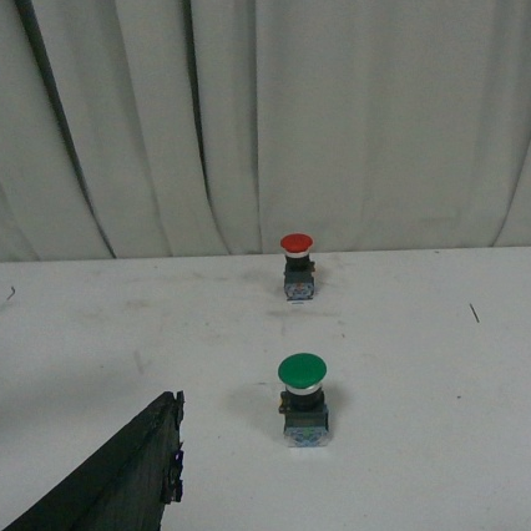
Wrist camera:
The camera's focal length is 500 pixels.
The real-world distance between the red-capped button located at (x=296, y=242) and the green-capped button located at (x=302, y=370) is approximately 22.7 cm.
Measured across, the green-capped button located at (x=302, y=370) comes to 3.7 cm.
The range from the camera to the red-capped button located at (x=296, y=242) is 58.0 cm.
